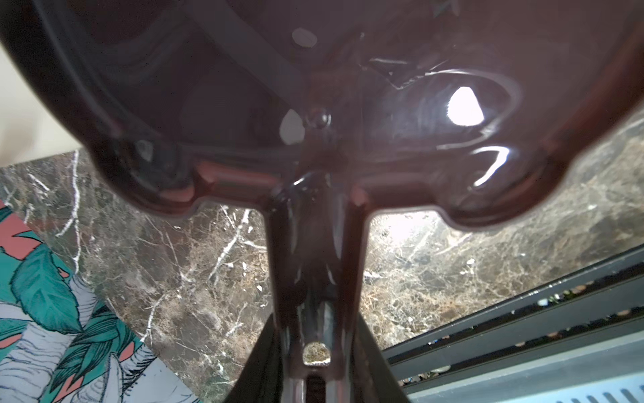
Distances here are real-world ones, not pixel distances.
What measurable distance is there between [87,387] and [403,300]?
21.46 inches

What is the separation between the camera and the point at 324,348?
0.238 feet

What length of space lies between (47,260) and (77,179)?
0.274m

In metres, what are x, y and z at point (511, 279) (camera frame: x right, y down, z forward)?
(0.154, 0.063, 0.177)

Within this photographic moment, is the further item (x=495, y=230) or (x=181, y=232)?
(x=181, y=232)

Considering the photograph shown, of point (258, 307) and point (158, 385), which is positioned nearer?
point (258, 307)

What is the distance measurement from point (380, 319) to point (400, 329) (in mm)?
21

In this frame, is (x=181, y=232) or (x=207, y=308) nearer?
(x=181, y=232)

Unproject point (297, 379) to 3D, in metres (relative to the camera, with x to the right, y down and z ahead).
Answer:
(-0.005, 0.047, 0.061)

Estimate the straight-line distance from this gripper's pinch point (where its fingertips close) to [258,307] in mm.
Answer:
216

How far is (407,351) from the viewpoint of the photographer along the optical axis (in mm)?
233

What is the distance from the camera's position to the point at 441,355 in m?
0.221

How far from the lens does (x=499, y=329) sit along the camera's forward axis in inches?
7.64

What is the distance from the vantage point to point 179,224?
10.88 inches

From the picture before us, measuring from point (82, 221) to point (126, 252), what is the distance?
88 millimetres

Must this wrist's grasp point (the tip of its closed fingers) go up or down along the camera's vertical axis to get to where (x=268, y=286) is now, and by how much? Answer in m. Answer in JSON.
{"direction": "down", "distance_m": 0.049}

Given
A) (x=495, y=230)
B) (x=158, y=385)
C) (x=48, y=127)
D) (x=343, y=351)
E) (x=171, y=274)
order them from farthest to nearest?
(x=158, y=385) → (x=171, y=274) → (x=48, y=127) → (x=495, y=230) → (x=343, y=351)

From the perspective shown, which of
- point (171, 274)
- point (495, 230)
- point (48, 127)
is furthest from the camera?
point (171, 274)

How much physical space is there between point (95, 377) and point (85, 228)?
0.847ft

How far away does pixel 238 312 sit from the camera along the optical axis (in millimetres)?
298

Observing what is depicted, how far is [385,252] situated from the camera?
0.203 metres

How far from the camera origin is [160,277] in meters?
0.328

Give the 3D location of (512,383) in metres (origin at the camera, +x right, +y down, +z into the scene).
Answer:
(0.179, 0.160, 0.205)

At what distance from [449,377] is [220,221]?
282 mm

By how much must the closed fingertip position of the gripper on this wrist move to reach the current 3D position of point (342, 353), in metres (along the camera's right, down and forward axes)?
(0.009, -0.006, -0.026)

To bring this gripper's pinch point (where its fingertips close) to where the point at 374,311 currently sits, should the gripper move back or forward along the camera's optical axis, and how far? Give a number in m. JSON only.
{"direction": "forward", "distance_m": 0.134}

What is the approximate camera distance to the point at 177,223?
27.6cm
